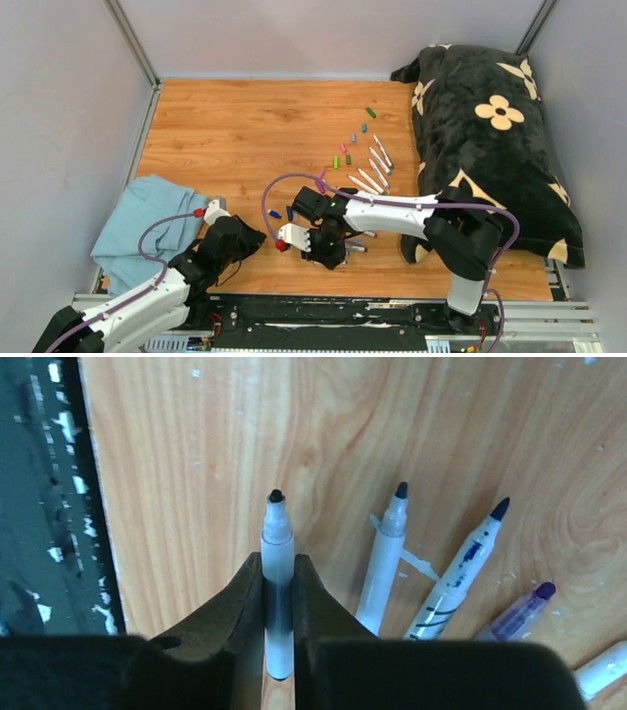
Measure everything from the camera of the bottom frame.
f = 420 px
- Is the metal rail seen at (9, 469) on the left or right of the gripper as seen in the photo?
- Left.
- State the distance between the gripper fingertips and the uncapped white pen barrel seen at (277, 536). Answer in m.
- 0.030 m away.
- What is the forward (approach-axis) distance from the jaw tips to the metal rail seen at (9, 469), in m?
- Roughly 0.032 m.
